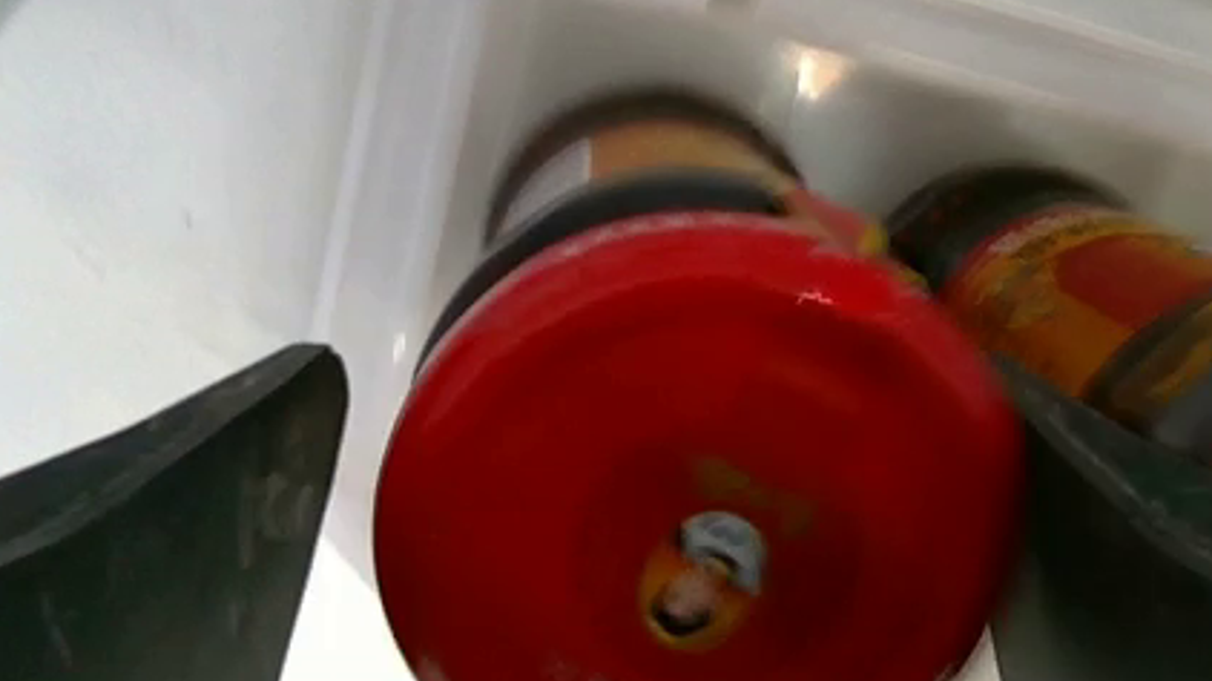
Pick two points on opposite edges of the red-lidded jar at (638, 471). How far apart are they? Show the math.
True size ≈ 6.3 cm
Edges: (428, 350), (963, 658)
Size in pixels = √((963 - 428)² + (658 - 350)²) = 617 px
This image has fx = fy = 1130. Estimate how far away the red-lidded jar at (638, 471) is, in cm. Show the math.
Depth = focal length · true size / size in pixels = 1130 · 6.3 / 617 = 11.5 cm
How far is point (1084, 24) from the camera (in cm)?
16.2
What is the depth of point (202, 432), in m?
0.112
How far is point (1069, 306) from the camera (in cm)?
16.6
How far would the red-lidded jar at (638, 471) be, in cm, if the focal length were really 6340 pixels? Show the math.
Depth = focal length · true size / size in pixels = 6340 · 6.3 / 617 = 64.7 cm
